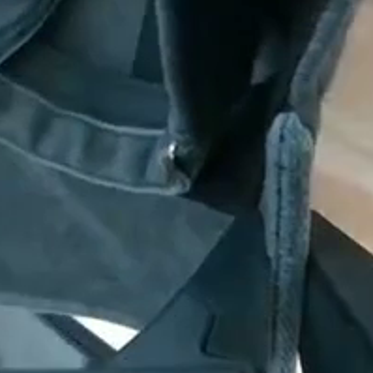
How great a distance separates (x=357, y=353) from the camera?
7.1cm

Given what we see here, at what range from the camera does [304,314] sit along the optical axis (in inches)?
3.55

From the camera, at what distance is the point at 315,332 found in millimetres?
88

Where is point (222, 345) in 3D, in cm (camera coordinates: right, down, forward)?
(0.4, 1.6, 6.3)

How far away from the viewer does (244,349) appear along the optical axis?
0.062 meters

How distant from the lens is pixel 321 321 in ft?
0.274

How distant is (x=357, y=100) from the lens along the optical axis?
0.606 ft

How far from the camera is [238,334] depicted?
65 millimetres

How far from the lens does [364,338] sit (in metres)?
0.067

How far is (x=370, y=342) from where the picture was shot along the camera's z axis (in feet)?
0.216

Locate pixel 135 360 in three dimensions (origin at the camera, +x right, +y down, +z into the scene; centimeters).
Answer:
(-0.5, 1.7, 6.0)

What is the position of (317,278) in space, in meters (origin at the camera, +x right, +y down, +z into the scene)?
(0.018, 0.013, 0.084)
